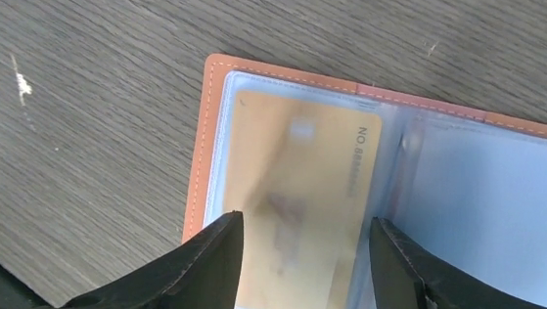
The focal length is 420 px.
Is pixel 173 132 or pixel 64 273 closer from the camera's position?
pixel 173 132

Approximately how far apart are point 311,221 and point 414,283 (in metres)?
0.073

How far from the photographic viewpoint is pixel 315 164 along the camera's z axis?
151mm

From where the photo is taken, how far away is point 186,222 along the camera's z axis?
0.604 feet

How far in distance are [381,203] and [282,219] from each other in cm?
3.8

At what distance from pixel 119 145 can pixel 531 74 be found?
164 mm

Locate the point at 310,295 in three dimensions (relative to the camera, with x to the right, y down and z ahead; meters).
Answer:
(0.015, 0.055, 0.160)

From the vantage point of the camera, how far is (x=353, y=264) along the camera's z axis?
151mm

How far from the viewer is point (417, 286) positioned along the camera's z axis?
0.268 feet

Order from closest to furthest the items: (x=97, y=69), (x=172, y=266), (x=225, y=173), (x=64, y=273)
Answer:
(x=172, y=266)
(x=225, y=173)
(x=97, y=69)
(x=64, y=273)

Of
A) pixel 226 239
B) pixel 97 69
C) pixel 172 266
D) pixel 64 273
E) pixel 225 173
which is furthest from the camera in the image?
pixel 64 273

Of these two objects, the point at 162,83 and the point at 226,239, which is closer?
the point at 226,239

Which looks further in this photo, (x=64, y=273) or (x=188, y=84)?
(x=64, y=273)

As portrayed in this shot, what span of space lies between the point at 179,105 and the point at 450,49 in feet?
0.348

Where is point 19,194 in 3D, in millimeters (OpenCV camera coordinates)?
(-129, 21, 225)

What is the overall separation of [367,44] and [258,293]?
104 mm

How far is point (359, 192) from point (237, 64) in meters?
0.067

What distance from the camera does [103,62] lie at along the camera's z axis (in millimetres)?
191

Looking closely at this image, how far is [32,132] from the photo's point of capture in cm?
21.5

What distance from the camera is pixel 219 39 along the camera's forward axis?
167 mm

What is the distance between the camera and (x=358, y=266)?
0.150 meters

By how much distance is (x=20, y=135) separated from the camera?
218mm

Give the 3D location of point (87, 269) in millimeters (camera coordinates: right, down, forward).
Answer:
(-91, 57, 213)
